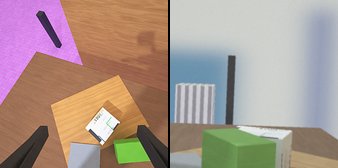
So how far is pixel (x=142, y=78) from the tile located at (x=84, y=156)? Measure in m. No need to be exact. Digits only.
0.86
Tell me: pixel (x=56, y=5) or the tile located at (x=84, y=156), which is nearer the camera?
tile located at (x=84, y=156)
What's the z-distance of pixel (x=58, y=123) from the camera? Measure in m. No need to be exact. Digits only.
0.39
